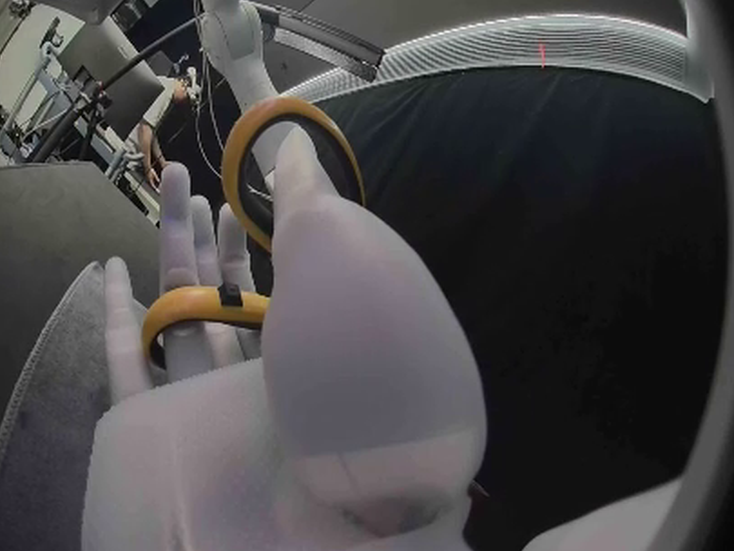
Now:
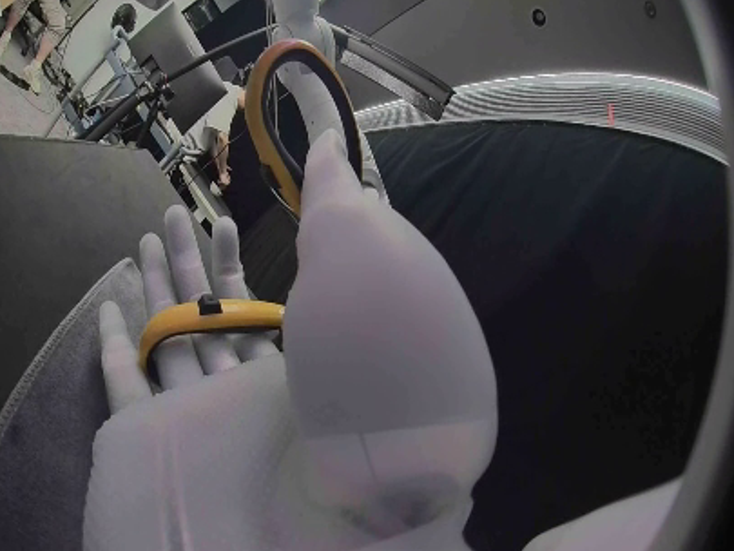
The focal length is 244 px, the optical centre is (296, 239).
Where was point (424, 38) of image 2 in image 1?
[355, 6]
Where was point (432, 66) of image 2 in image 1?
[364, 31]
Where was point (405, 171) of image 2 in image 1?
[347, 136]
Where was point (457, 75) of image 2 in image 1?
[389, 38]
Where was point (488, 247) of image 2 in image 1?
[433, 192]
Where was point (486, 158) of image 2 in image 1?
[423, 111]
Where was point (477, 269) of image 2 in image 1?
[425, 214]
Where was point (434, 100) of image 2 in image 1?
[367, 63]
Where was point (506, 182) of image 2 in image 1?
[444, 130]
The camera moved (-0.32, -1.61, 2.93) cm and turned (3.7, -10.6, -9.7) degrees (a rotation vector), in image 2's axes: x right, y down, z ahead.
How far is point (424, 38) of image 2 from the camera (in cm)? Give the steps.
In image 1: (355, 6)
Lens distortion: too large to triangulate
Estimated depth ≈ 127.9 cm
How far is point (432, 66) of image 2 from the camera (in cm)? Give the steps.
In image 1: (364, 31)
Lens distortion: too large to triangulate
Estimated depth ≈ 138.1 cm
